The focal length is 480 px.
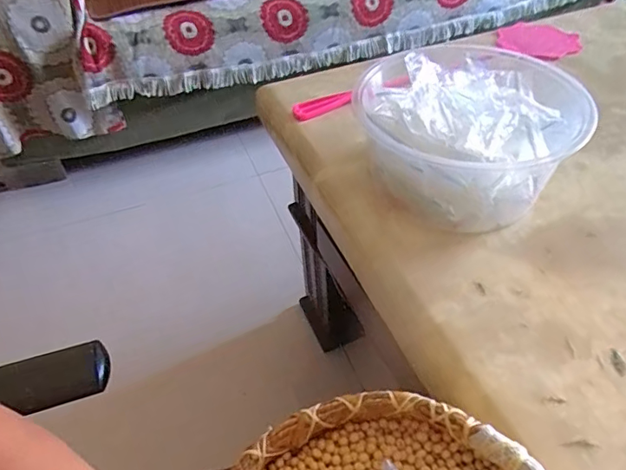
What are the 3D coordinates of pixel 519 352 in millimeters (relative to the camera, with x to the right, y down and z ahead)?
(171, 97, 398)

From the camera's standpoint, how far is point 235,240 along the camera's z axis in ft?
4.448

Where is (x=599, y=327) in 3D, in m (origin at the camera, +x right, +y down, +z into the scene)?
(0.242, 0.078, 0.407)

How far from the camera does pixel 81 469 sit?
0.279 meters

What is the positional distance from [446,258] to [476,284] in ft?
0.131

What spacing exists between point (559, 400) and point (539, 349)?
0.044 metres

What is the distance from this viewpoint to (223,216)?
1.357 metres

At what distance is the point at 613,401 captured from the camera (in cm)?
36.4

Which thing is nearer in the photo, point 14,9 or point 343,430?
point 343,430

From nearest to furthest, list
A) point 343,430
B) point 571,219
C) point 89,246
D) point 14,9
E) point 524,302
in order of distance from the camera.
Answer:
point 343,430, point 524,302, point 571,219, point 14,9, point 89,246

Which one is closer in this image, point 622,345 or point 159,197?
point 622,345

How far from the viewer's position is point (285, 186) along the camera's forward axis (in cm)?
139.1

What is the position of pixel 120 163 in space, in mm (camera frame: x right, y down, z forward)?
(-551, -205, 1383)

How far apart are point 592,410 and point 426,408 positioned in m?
0.134

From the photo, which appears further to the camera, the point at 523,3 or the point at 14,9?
the point at 523,3

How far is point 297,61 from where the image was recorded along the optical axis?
1.258 meters

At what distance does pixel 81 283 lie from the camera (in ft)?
4.180

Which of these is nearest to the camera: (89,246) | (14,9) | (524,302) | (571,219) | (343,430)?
(343,430)

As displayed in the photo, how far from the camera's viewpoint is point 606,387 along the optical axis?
371 mm

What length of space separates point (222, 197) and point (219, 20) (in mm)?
458

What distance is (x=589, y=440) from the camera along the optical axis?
1.134ft

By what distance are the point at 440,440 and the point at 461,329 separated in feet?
0.337

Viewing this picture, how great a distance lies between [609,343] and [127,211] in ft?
3.985
